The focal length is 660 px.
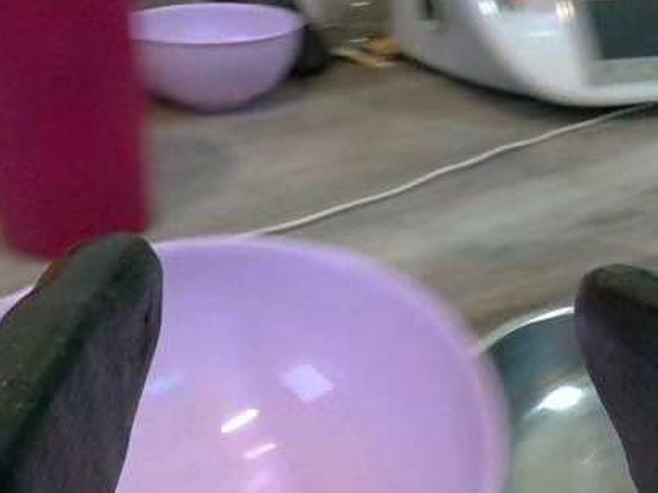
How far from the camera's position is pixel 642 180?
424 millimetres

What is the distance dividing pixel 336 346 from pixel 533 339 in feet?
0.244

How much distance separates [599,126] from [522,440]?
0.374 m

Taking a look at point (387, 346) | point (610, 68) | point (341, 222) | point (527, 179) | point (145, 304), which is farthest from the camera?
point (610, 68)

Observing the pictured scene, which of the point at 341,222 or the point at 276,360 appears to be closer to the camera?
the point at 276,360

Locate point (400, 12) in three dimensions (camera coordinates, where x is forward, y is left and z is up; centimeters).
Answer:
(62.2, -6.9, 22.7)

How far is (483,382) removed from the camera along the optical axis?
6.74 inches

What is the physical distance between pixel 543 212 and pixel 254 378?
0.232 m

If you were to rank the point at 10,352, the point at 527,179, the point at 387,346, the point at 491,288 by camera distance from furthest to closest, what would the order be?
the point at 527,179
the point at 491,288
the point at 387,346
the point at 10,352

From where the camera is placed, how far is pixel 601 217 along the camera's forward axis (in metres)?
0.380

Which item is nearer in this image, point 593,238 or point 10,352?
point 10,352

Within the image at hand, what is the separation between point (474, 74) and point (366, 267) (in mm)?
383

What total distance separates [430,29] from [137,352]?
54.3 centimetres

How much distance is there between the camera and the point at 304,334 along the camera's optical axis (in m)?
0.218

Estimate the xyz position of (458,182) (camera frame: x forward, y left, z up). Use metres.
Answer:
(0.415, -0.083, 0.041)

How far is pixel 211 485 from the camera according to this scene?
19.6cm

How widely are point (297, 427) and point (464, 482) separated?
6.8cm

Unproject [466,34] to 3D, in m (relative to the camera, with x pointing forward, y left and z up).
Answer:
(0.517, -0.110, 0.170)

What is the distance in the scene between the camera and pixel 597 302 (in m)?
0.097

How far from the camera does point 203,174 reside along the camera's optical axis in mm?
416

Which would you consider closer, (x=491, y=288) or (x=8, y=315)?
(x=8, y=315)

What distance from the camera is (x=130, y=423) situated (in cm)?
8.7

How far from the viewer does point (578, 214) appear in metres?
0.383
